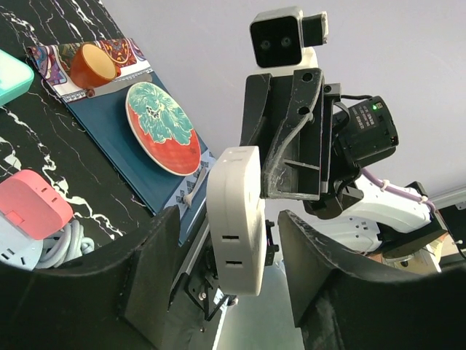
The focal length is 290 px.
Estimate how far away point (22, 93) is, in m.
0.355
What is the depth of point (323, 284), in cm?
8.0
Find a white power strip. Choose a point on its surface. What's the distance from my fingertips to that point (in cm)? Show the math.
Where the fingertips would meet: at (230, 214), depth ≈ 14.9 cm
White power strip: at (235, 204), depth ≈ 11.0 cm
Ahead = object depth − fingertip depth = 11.0 − 14.9 = -3.9 cm
Right of the fingertips ≈ 0.2 cm
Down from the fingertips ≈ -0.9 cm
Distance = √(ahead² + right² + down²) = √((-3.9)² + 0.2² + (-0.9)²) = 4.0 cm
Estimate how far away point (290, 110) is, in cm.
20.5
